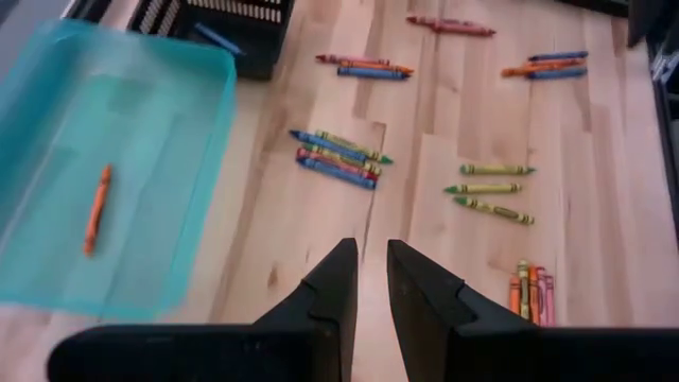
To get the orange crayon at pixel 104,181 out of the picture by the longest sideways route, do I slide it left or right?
right
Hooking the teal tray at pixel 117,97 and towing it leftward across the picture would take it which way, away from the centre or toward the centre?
away from the centre
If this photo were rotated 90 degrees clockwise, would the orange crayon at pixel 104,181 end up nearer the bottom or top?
top
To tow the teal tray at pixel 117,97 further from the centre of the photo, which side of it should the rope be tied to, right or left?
left
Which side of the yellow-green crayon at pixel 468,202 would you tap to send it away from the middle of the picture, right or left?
left
